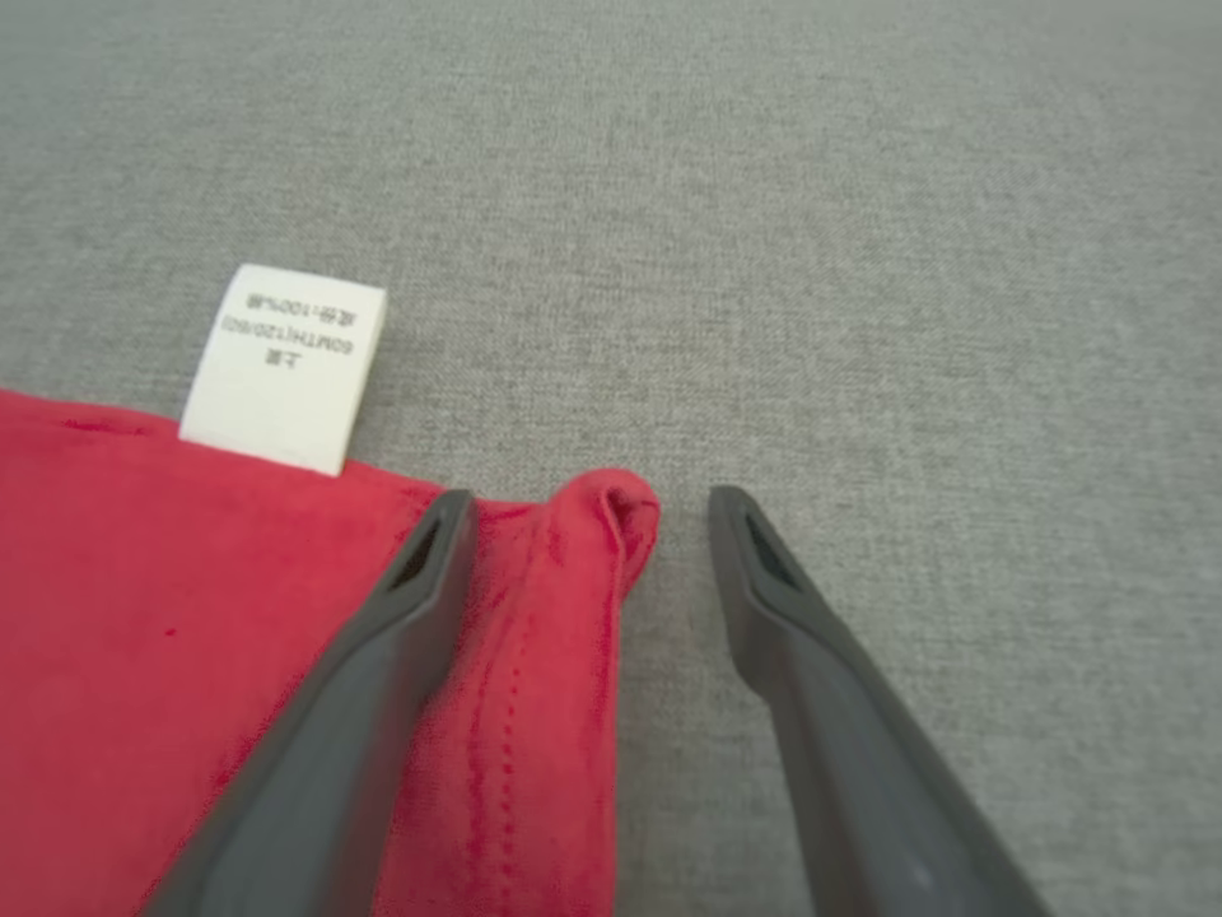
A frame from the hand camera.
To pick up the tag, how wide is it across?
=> Roughly 27 millimetres.
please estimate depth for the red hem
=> 80 millimetres.
